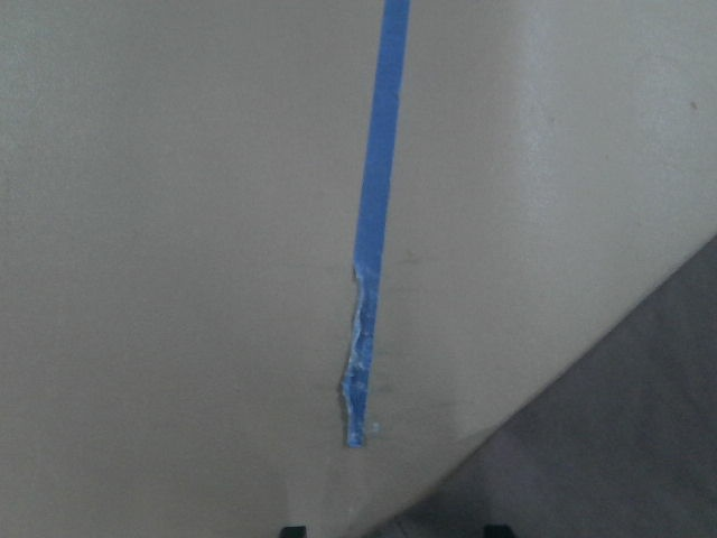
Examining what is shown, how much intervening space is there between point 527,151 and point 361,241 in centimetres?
7.2

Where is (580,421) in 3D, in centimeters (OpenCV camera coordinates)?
(7.4, 5.0, 17.4)

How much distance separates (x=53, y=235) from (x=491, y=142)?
0.521ft

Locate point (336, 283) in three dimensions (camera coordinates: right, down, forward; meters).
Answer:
(-0.008, 0.004, 0.179)

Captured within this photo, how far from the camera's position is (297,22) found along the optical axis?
0.662ft

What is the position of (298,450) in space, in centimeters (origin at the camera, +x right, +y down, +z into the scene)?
(-1.9, 5.7, 16.6)

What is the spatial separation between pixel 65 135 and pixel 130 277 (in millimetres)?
59

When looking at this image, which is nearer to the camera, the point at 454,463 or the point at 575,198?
the point at 454,463

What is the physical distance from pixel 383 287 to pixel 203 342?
0.207ft

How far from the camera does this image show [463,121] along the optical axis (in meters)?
0.197

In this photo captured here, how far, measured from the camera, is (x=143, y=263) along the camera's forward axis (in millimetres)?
176

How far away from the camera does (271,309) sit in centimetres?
17.6

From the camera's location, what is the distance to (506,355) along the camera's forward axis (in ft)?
0.583

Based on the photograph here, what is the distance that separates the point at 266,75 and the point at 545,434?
0.161 m

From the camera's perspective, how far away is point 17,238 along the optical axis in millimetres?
176

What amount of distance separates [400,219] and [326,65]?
2.62 inches

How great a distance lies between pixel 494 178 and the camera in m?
0.192

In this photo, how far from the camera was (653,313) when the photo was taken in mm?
184

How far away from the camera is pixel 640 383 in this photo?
178 millimetres

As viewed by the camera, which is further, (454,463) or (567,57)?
(567,57)

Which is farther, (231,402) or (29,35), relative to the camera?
(29,35)
